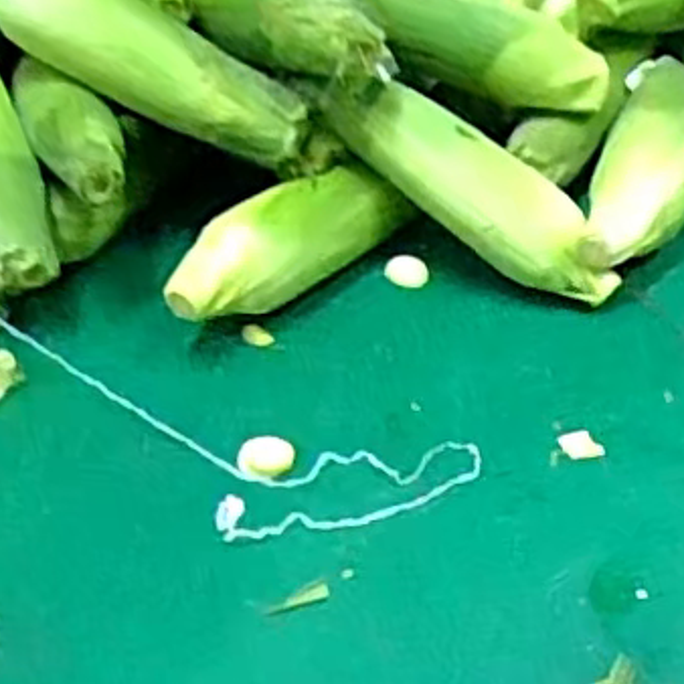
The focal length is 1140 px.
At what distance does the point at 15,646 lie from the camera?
522 mm

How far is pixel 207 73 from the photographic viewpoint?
0.666m

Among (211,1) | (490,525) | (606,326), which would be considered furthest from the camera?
(211,1)

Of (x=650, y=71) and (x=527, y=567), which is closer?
(x=527, y=567)

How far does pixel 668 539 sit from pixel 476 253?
8.87 inches

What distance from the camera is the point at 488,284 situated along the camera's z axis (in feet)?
2.229

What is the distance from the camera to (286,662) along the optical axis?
497 mm

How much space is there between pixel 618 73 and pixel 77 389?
410mm

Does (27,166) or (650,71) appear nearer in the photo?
(27,166)

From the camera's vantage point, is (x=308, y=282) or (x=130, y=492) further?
(x=308, y=282)

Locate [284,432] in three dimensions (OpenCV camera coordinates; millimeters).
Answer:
(-30, 47, 600)

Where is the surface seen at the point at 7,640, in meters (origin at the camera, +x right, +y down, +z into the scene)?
(-0.151, 0.135, 0.525)

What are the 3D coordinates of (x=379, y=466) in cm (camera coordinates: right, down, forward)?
(1.9, 6.3, 57.9)

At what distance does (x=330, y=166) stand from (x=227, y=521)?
236mm

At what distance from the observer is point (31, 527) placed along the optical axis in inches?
22.63

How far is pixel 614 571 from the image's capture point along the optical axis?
51.6 centimetres

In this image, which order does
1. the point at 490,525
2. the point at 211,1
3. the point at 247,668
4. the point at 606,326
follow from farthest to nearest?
the point at 211,1 → the point at 606,326 → the point at 490,525 → the point at 247,668

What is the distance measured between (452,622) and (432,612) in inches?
0.46

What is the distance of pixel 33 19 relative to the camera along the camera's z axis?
27.21 inches

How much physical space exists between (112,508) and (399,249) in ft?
0.781

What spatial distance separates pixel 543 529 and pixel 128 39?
0.357 metres

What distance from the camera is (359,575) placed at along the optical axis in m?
0.532

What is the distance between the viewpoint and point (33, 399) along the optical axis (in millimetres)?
645
